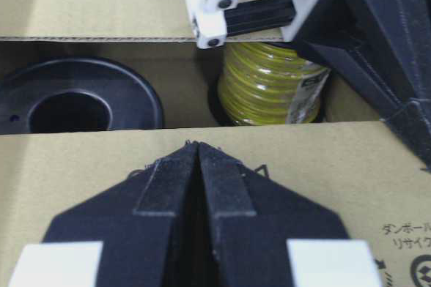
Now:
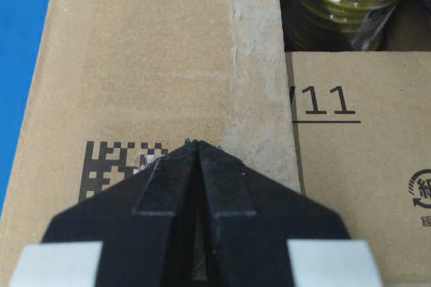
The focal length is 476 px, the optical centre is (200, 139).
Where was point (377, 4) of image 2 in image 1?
[308, 73]
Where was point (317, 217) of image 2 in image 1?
on the gripper
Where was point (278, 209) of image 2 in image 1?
on the gripper
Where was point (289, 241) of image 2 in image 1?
on the gripper
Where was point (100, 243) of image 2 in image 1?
on the gripper
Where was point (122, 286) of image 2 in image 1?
on the gripper
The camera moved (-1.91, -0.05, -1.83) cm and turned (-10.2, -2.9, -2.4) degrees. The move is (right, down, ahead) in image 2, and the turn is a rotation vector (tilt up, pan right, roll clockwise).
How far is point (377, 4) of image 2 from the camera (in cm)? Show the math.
Same point in image 1: (308, 73)
Lens distortion: small
With the camera's turn undone = (308, 73) rotated by (10.2, 2.9, 2.4) degrees = (343, -13)
Parallax in x = 343 − 377 = -34 px
Pixels from centre = 343 − 200 = 143 px
Depth = (focal length × move right − pixels from centre × move ahead) / parallax = (476 × (-1.91) − 143 × (-1.83)) / (-34) = (-909.16 − (-261.69)) / (-34) = -647.47 / (-34) = 19.0 cm
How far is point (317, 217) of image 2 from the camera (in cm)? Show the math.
Same point in image 1: it moves with the camera, so can't triangulate
Estimated depth ≈ 8.3 cm
